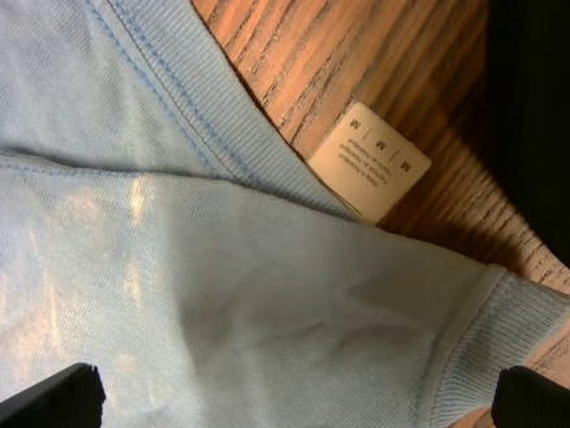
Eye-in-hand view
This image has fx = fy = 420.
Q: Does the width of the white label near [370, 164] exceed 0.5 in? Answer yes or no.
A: Yes
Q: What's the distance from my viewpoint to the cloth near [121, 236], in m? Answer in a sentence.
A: The camera sees the cloth near [121, 236] at a depth of 0.133 m.
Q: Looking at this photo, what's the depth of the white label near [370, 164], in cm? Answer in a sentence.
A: The distance from the camera to the white label near [370, 164] is 11.4 cm.
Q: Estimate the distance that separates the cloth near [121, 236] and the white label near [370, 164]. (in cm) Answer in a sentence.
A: The white label near [370, 164] lies at a distance from the cloth near [121, 236] of about 8.0 cm.
